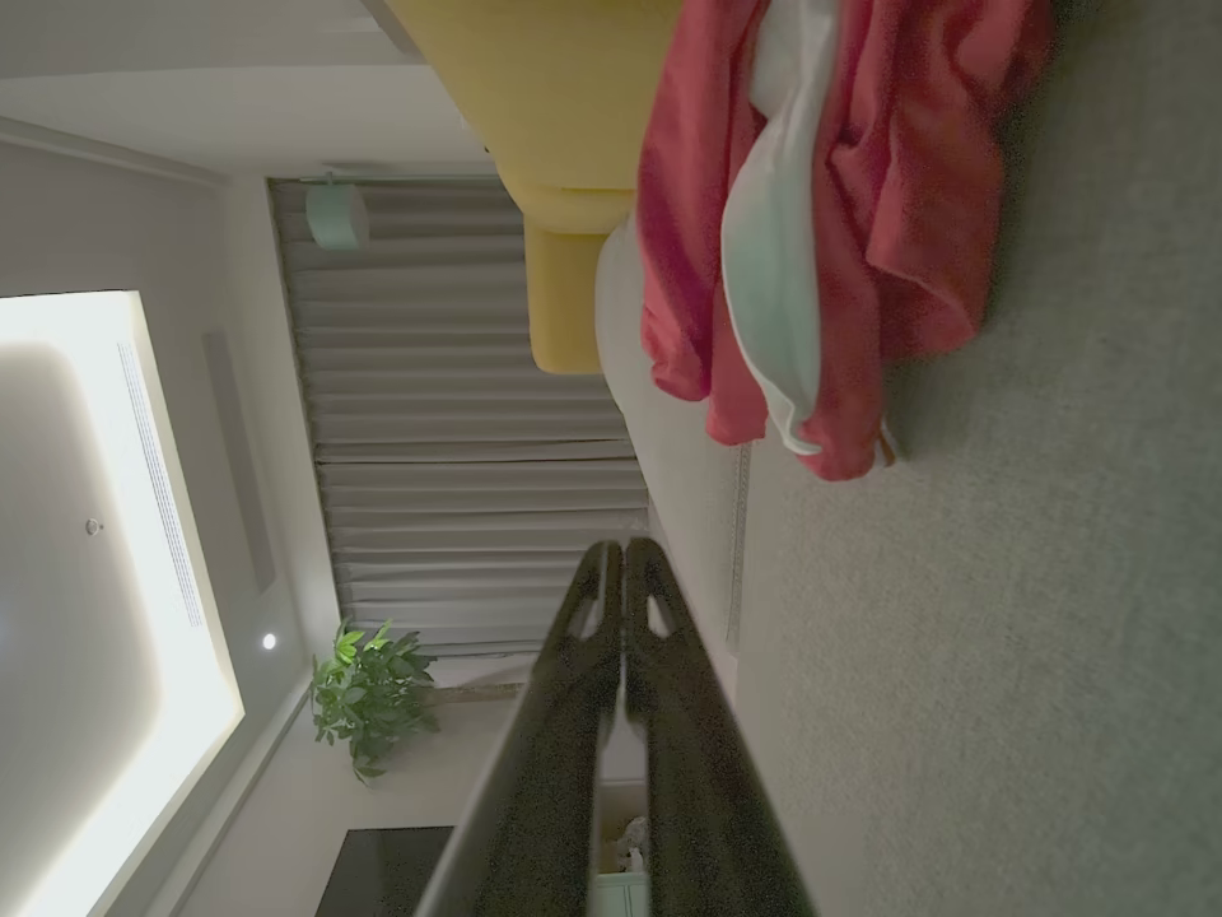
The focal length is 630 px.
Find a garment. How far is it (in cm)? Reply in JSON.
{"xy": [766, 231], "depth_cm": 16.2}
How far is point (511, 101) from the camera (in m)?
0.73
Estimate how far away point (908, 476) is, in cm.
19.9
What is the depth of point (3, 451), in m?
2.06
